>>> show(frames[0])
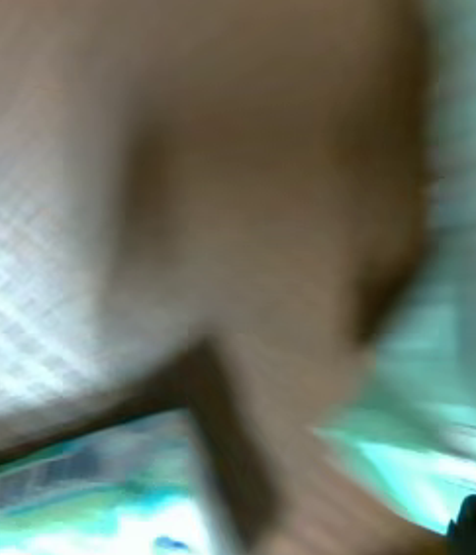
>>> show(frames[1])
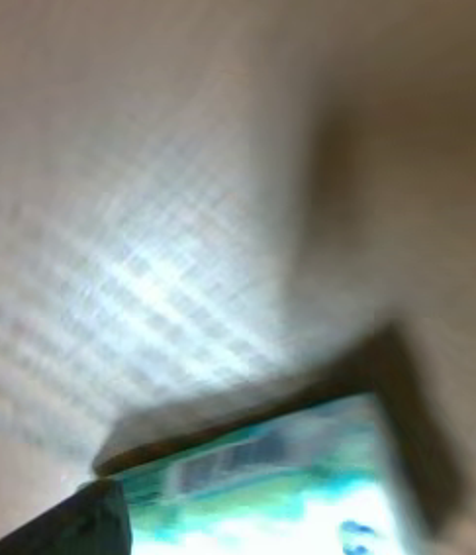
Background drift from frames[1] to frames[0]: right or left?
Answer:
left
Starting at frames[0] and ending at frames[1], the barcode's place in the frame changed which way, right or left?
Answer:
right
